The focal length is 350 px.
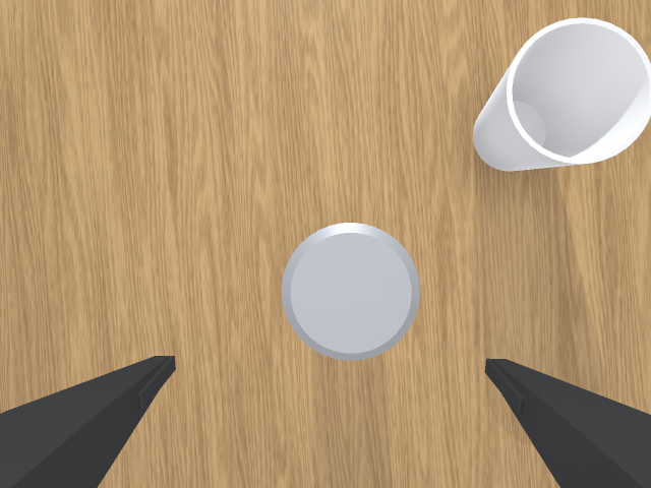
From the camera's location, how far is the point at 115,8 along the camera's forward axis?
0.268 meters

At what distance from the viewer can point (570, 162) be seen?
0.605 feet

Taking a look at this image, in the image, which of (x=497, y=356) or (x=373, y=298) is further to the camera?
(x=497, y=356)

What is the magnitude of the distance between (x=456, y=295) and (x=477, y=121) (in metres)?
0.127

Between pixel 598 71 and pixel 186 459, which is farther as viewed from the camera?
pixel 186 459

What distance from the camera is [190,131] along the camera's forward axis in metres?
0.267

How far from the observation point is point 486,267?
0.260 meters

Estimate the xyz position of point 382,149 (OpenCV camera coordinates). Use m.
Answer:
(0.043, -0.071, 0.262)

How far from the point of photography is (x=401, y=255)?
0.130 metres

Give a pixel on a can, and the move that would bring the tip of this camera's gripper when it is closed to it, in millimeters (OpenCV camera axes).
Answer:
(350, 291), offset (8, -21, 17)

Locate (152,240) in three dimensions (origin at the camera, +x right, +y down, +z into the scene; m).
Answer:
(-0.133, -0.003, 0.268)

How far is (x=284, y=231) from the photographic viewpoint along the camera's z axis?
26.5 centimetres

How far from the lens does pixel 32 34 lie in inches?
10.63

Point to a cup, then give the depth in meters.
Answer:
[567, 99], 0.231 meters

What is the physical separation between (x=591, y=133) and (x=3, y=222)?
42.1 cm

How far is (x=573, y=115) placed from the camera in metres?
0.231

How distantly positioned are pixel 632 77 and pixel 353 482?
0.317 meters

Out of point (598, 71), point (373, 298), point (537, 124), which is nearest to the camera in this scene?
point (373, 298)

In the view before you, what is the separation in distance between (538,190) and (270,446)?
0.916 ft
